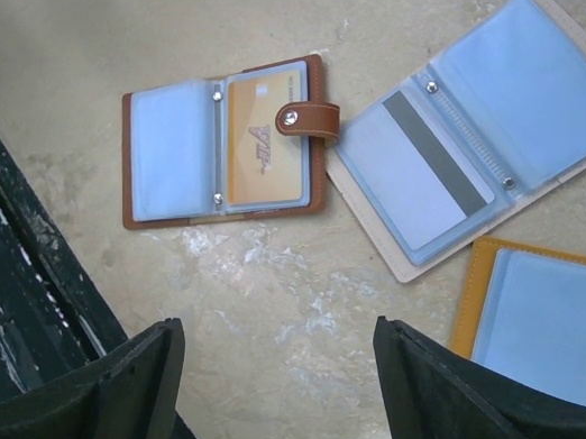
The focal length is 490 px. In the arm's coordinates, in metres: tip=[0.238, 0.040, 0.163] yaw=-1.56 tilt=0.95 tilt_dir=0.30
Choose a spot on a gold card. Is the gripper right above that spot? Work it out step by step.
Gold card: pixel (265, 153)
Going straight down, the gripper lands at: (376, 287)
Error right in the picture ≈ -0.069 m
Error up in the picture ≈ 0.086 m
Picture right, in the arm's axes = (cos(yaw), sin(yaw)) = (cos(-1.56), sin(-1.56)) = (0.011, -1.000)
Picture up, in the arm's axes = (-sin(yaw), cos(yaw)) = (1.000, 0.011)
Move = error right · picture right + error up · picture up = -0.069 · (0.011, -1.000) + 0.086 · (1.000, 0.011) = (0.085, 0.070) m
Target = tip + move = (0.238, 0.040) + (0.085, 0.070) = (0.323, 0.110) m
Distance to move = √(0.085² + 0.070²) = 0.110 m
Lined up (within 0.02 m)? 0.110 ≥ 0.02, so no
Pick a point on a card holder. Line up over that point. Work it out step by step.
Card holder: pixel (189, 186)
Going straight down, the gripper lands at: (376, 287)
Error right in the picture ≈ -0.124 m
Error up in the picture ≈ 0.065 m
Picture right, in the arm's axes = (cos(yaw), sin(yaw)) = (cos(-1.56), sin(-1.56)) = (0.011, -1.000)
Picture up, in the arm's axes = (-sin(yaw), cos(yaw)) = (1.000, 0.011)
Move = error right · picture right + error up · picture up = -0.124 · (0.011, -1.000) + 0.065 · (1.000, 0.011) = (0.064, 0.125) m
Target = tip + move = (0.238, 0.040) + (0.064, 0.125) = (0.302, 0.165) m
Distance to move = √(0.064² + 0.125²) = 0.140 m
Lined up before the move (within 0.02 m)? 0.140 ≥ 0.02, so no
